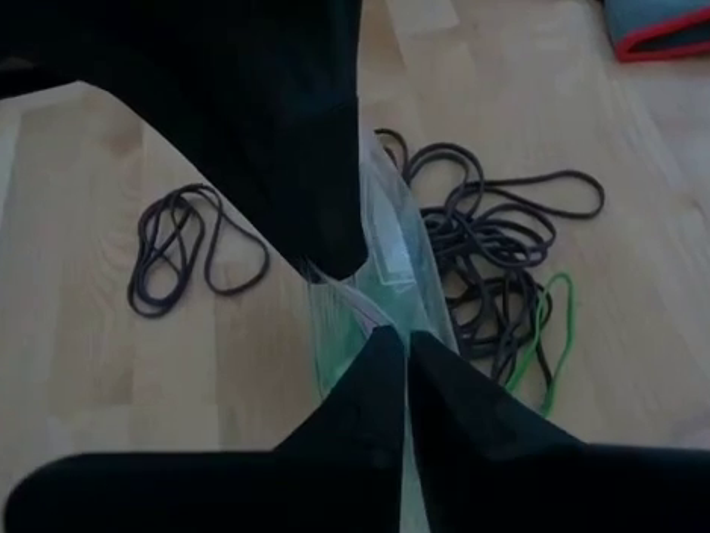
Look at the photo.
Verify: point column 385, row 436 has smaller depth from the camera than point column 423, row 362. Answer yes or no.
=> yes
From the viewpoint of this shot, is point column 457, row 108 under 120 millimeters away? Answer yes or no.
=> no
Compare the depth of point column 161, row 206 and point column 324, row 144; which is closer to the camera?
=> point column 324, row 144
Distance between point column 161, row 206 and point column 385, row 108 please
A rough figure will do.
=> ~146 millimeters
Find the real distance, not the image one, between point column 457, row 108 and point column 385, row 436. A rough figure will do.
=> ~269 millimeters
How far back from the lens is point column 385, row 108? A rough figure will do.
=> ~302 millimeters
